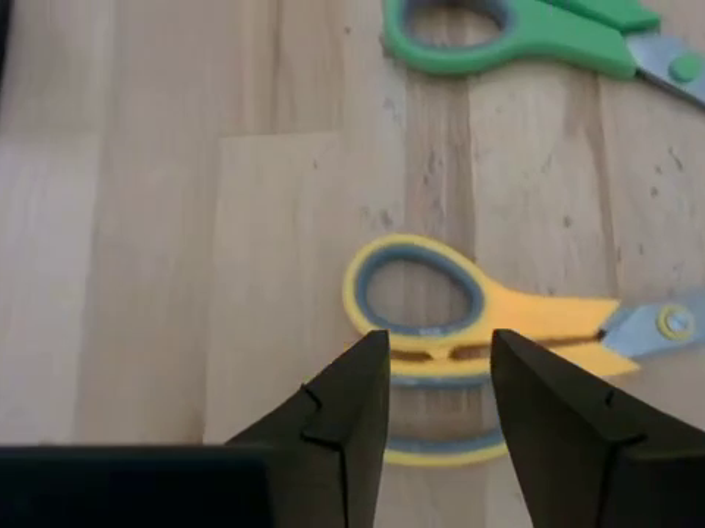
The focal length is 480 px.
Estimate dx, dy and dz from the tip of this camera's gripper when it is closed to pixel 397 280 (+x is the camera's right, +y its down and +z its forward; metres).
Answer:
(-0.005, -0.014, 0.049)

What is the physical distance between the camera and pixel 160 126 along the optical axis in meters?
0.18

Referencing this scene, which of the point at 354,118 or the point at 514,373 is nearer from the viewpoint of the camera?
the point at 514,373

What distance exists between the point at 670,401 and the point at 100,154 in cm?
21.1

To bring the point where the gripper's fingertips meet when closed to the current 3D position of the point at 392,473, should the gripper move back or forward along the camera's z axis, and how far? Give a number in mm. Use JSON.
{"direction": "forward", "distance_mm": 41}

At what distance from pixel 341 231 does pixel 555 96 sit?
0.291 feet

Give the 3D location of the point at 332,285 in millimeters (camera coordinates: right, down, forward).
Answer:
(-6, 7, 160)

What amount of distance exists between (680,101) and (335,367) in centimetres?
15.6

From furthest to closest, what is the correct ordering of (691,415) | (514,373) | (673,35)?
(673,35), (691,415), (514,373)

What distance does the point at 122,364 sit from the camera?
16.4cm

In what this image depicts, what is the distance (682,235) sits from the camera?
0.15m

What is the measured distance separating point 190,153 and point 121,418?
0.305ft

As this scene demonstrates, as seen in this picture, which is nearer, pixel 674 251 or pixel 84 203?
pixel 674 251

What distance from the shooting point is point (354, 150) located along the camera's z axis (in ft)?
0.55

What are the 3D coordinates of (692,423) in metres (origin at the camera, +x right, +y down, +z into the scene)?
(0.107, 0.050, 0.139)

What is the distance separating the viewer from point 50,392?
0.544ft

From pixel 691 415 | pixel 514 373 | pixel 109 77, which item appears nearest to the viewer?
pixel 514 373

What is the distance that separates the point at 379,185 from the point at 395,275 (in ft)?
0.10

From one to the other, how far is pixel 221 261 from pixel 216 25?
0.09m

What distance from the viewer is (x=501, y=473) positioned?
0.472 feet

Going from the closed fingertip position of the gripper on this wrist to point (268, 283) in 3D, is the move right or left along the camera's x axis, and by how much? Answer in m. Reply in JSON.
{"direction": "left", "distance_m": 0.048}

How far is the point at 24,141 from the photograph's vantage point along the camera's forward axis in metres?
0.18

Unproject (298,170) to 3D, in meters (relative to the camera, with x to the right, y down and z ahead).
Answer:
(-0.018, -0.032, 0.168)

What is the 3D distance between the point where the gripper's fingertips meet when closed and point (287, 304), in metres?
0.07

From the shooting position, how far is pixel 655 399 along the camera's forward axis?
0.14 meters

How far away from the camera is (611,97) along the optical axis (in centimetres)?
15.9

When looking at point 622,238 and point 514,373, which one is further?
point 622,238
